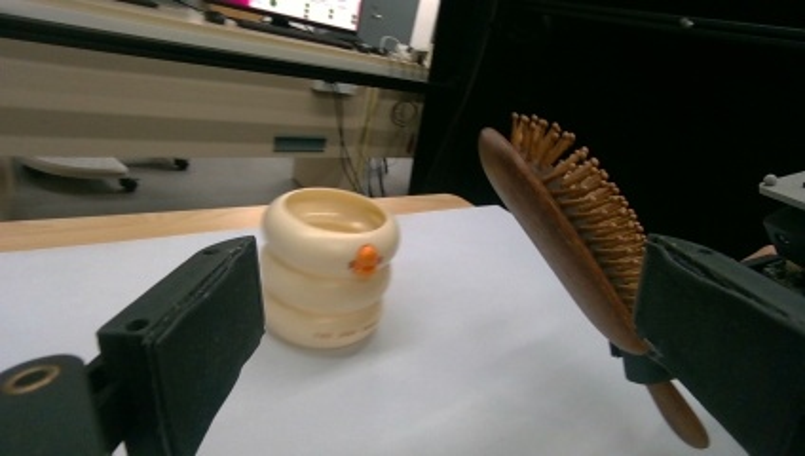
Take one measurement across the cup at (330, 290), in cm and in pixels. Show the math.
Real span ≈ 12.6 cm
Opposite edges: (330, 189), (330, 346)
Span in pixels = 346 − 189 = 157 px
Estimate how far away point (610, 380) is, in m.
0.35
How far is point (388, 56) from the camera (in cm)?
172.2
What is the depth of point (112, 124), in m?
1.21
